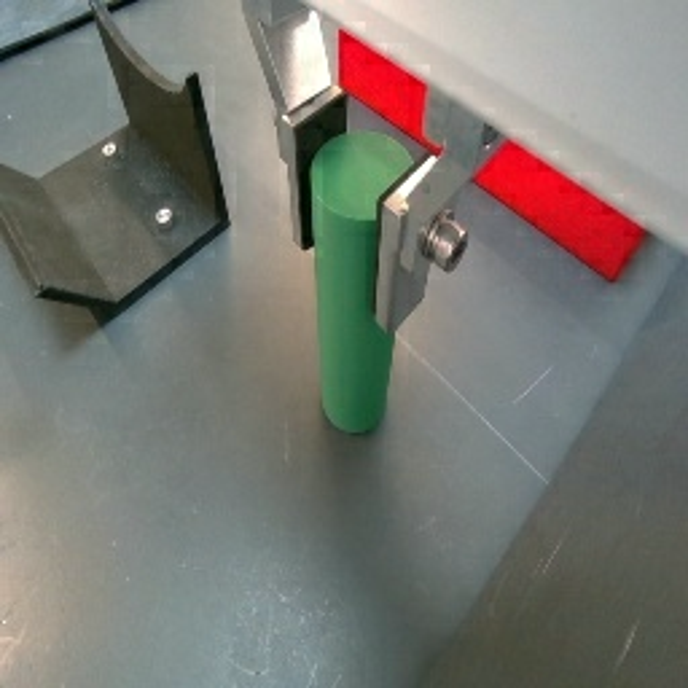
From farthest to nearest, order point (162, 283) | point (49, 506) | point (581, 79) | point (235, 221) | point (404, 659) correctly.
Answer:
1. point (235, 221)
2. point (162, 283)
3. point (49, 506)
4. point (404, 659)
5. point (581, 79)

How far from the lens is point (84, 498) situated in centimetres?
18.8

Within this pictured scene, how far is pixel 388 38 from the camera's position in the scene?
0.081 metres

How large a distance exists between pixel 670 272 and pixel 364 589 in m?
0.220

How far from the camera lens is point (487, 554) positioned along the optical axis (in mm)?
172

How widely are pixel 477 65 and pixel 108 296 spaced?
22.0 centimetres

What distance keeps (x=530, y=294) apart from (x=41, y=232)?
0.908 ft

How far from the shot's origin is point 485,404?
0.668 ft

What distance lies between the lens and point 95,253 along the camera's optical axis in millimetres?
249

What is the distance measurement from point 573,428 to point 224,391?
17.0 centimetres

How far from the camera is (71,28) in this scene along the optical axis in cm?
40.2

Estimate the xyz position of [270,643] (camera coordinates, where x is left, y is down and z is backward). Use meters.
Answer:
(0.025, 0.086, -0.160)

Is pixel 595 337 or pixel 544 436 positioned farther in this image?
pixel 595 337

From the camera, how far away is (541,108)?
6.6 centimetres

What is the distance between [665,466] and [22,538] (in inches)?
10.16

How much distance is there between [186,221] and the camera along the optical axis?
0.852ft

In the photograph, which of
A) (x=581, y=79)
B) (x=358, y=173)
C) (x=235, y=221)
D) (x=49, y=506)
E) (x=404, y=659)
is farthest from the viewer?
(x=235, y=221)

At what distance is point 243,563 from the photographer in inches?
6.84

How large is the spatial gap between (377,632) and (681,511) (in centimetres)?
10.8

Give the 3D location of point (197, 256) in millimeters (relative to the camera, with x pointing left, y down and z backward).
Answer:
(85, -40, -255)

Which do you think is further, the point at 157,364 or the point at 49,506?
the point at 157,364

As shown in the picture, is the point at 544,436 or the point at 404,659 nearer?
the point at 404,659

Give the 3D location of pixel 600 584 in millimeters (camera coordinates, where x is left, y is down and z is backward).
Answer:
(-85, 58, -133)
